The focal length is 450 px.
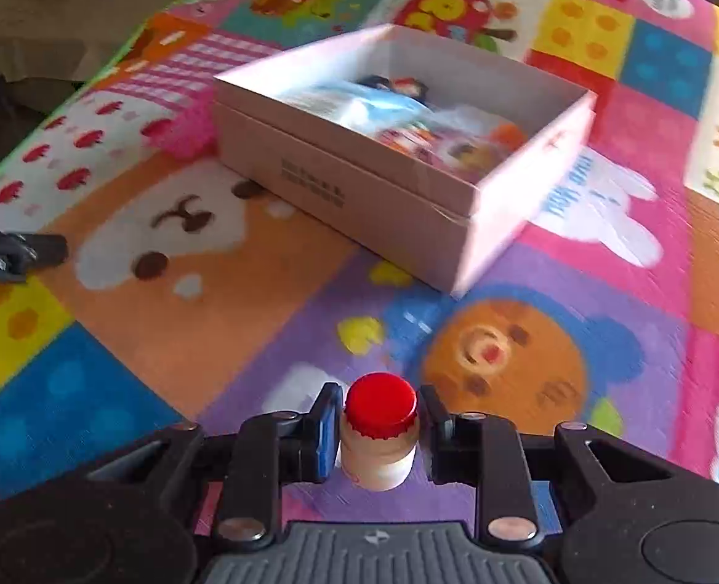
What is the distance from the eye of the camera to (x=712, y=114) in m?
0.347

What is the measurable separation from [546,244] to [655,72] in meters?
0.297

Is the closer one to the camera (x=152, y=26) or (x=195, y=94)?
(x=195, y=94)

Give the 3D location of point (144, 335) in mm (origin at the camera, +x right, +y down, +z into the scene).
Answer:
(-110, 22, 216)

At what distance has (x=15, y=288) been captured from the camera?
231mm

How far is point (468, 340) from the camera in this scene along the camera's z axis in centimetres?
22.2

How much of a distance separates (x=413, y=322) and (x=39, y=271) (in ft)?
0.775

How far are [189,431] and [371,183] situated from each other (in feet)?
0.564

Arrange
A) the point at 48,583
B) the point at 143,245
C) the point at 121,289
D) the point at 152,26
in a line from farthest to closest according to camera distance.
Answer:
the point at 152,26
the point at 143,245
the point at 121,289
the point at 48,583

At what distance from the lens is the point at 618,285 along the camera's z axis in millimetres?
248

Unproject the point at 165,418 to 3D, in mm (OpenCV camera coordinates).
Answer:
(-86, 56, 185)

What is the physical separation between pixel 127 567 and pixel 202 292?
0.202 meters

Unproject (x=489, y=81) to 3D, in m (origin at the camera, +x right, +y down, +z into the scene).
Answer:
(0.105, -0.173, 0.338)

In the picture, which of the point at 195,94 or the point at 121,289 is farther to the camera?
the point at 195,94

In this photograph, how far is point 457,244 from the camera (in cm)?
21.5

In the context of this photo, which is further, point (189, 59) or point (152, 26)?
point (152, 26)

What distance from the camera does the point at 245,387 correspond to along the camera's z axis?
199 millimetres

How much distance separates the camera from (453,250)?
218 millimetres

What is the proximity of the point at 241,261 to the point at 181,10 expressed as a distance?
1.755ft

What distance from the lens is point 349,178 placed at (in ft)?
0.778

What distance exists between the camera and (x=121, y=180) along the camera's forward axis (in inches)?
12.17

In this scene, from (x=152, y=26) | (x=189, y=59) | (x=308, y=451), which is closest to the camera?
(x=308, y=451)

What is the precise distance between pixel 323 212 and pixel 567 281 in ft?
0.494
